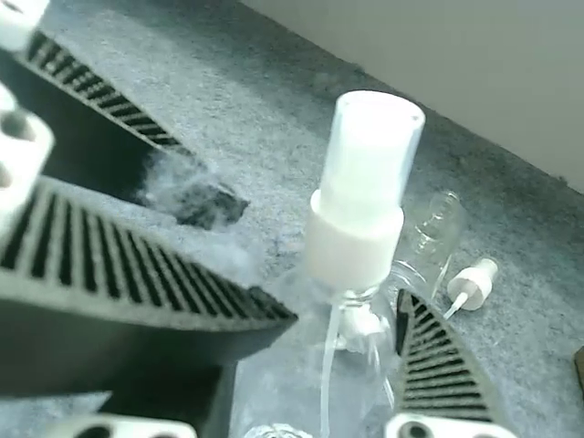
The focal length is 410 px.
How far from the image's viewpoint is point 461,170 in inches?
15.08

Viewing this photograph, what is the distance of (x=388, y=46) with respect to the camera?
458 mm

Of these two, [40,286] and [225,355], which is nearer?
[40,286]

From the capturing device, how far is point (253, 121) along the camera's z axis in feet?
1.17

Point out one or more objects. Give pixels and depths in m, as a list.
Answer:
- uncapped bottle [433, 229]: 0.314 m

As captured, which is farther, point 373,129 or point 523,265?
point 523,265

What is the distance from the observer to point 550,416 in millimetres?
226

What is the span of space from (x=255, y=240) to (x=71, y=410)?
130 millimetres

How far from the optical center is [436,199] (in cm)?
34.2

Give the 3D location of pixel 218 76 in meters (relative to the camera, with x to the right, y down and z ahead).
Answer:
(-0.080, -0.138, 0.396)

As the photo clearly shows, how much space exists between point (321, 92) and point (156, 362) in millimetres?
388

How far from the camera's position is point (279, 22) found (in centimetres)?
52.8

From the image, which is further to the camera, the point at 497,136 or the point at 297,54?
the point at 297,54

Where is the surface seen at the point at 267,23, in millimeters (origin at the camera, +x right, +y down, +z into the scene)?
(-44, -247, 519)

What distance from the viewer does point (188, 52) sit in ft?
1.36

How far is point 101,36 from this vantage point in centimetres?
39.6

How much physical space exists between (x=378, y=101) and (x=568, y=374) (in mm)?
251

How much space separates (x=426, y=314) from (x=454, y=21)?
38.5cm
